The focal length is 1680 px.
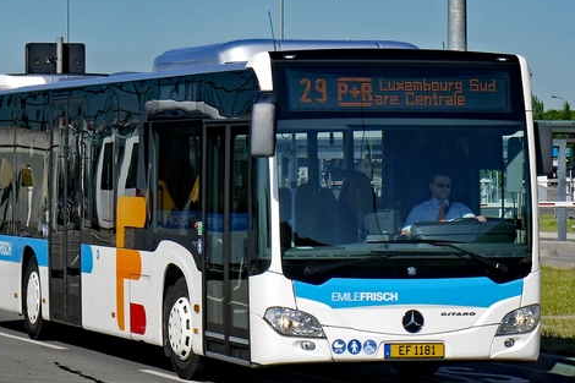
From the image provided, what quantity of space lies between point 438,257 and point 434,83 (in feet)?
4.65

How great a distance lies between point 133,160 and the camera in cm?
1565

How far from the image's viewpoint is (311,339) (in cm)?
1293

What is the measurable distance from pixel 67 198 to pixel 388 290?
521 cm

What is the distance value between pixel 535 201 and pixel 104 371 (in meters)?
4.20

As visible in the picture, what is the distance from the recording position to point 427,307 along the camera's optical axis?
13.1 metres

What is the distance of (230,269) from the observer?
13590 mm

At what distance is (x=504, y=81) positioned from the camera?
45.0 feet

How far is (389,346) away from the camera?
13.0 m

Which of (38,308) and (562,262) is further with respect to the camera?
(562,262)

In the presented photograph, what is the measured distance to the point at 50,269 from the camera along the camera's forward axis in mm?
17727

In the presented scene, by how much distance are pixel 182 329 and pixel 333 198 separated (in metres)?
2.29

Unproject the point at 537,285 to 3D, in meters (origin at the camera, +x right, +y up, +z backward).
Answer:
(2.00, -0.75, -13.61)

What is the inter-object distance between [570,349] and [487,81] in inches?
144

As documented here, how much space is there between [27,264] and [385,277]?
21.5 ft

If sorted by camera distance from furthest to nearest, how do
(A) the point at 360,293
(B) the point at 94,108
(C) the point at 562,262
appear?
(C) the point at 562,262 → (B) the point at 94,108 → (A) the point at 360,293

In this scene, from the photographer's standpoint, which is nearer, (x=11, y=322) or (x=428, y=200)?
(x=428, y=200)

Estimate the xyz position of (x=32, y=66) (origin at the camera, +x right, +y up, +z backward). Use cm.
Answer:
(-361, 176, -2357)

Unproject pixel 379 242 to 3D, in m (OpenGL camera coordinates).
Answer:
(0.71, -0.40, -13.06)

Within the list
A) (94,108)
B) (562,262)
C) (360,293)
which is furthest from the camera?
(562,262)

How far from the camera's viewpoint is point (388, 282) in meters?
13.0

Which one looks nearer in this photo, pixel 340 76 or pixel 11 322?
pixel 340 76

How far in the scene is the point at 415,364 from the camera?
1473 centimetres
